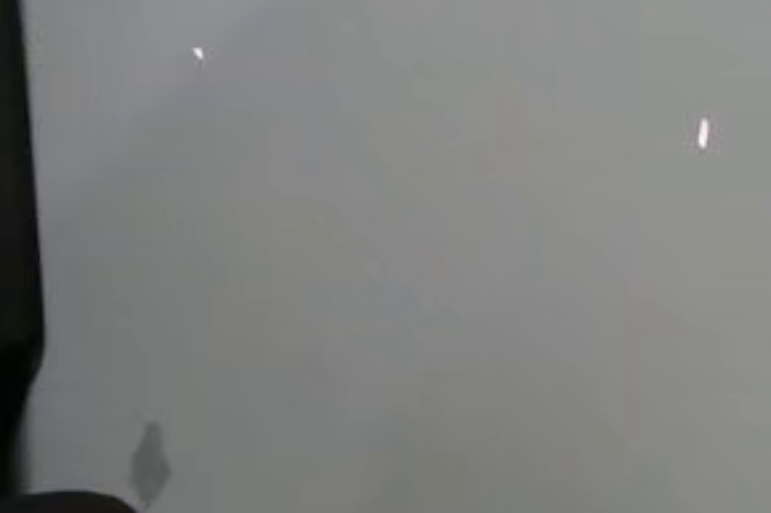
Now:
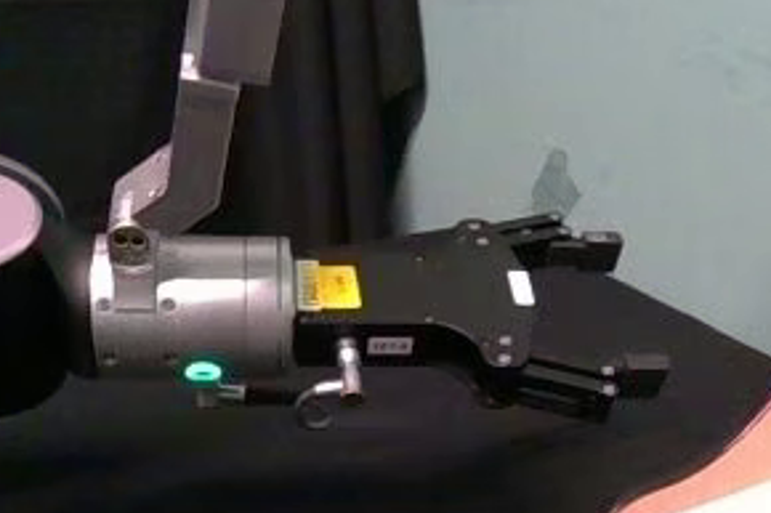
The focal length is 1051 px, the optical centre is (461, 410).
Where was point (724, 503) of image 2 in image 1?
out of view
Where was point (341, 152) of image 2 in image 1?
out of view
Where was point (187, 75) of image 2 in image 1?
out of view
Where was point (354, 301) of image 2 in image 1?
out of view
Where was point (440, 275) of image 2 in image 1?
out of view
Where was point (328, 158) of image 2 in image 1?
out of view
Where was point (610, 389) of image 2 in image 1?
out of view
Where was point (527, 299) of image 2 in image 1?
out of view
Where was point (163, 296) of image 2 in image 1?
out of view
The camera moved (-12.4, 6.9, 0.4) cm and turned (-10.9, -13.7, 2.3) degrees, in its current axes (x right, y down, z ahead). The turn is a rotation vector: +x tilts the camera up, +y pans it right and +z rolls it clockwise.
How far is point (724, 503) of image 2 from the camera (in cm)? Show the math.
Same point in image 1: out of view, so can't triangulate
Estimated depth ≈ 38.4 cm
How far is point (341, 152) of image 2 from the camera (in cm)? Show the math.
Same point in image 1: out of view, so can't triangulate
Estimated depth ≈ 103.9 cm
